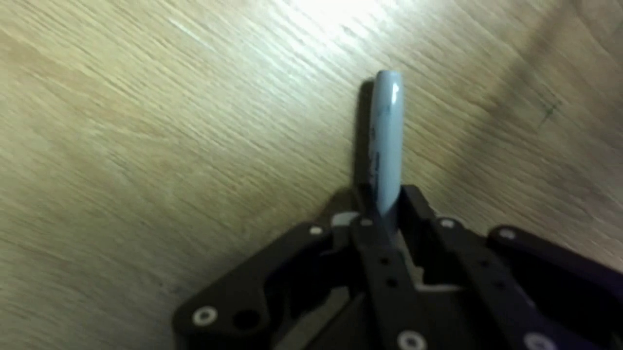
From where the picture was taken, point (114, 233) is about 16.6 centimetres away.
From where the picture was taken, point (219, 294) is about 9.0 centimetres away.
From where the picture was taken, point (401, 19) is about 18.2 centimetres away.
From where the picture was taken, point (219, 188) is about 17.3 centimetres away.
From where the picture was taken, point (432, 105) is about 19.8 centimetres away.
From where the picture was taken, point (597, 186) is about 23.1 centimetres away.
